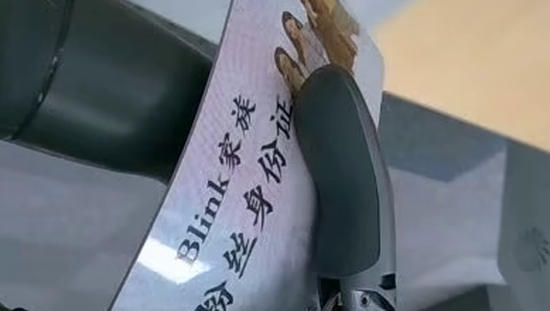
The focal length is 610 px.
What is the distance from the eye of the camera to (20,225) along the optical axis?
2179 mm

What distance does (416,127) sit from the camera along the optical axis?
170.7cm

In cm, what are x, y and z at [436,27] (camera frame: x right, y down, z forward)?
(7.3, -5.7, 27.6)

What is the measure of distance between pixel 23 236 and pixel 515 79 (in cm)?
222.7

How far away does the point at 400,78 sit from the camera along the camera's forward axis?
1.006ft

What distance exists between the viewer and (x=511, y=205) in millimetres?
1285

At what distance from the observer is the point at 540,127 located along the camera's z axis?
35.1 centimetres

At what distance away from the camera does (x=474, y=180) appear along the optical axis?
6.532 ft

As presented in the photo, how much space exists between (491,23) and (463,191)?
6.176 ft

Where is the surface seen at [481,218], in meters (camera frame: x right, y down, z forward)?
(0.797, 0.240, 2.265)

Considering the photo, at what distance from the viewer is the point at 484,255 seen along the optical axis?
2.633 meters

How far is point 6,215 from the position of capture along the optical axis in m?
2.122

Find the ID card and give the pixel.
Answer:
[233, 190]
